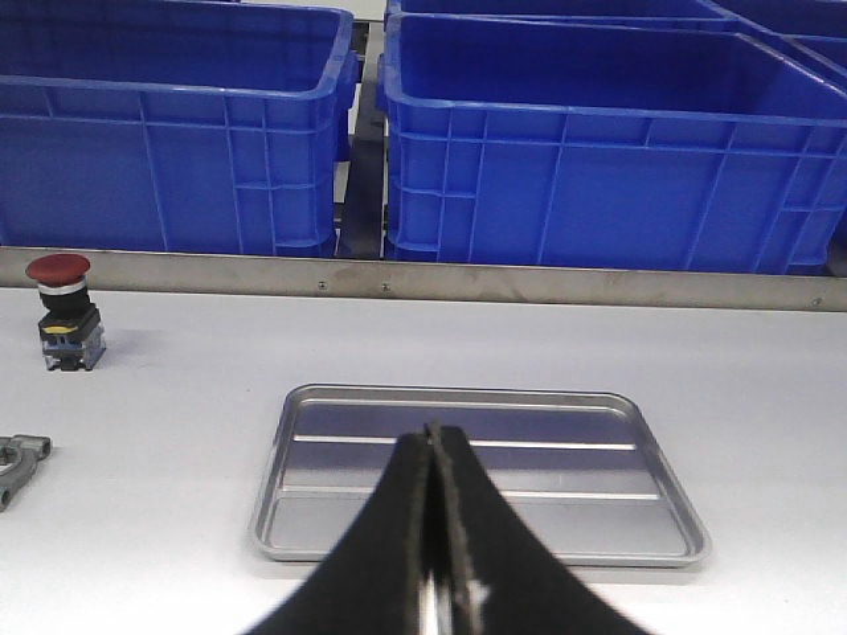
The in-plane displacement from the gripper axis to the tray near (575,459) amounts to 9.1 centimetres to the right and 16.1 centimetres down.
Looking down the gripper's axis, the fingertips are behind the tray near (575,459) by 24.6 centimetres.
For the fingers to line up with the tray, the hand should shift 9.1 centimetres to the right.
